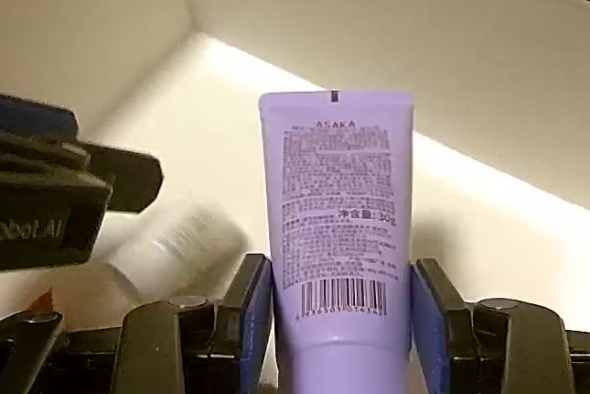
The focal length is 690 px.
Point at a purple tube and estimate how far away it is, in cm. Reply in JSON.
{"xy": [339, 151], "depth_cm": 15.2}
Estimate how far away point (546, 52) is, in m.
0.218
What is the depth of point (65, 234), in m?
0.133
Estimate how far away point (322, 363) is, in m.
0.119
